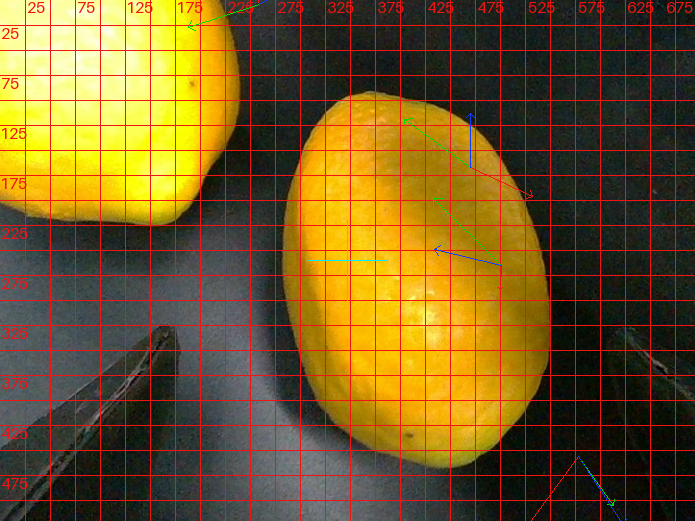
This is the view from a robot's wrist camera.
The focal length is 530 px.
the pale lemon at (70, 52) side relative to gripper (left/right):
left
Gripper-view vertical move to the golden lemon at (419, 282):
up
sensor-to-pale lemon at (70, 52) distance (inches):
3
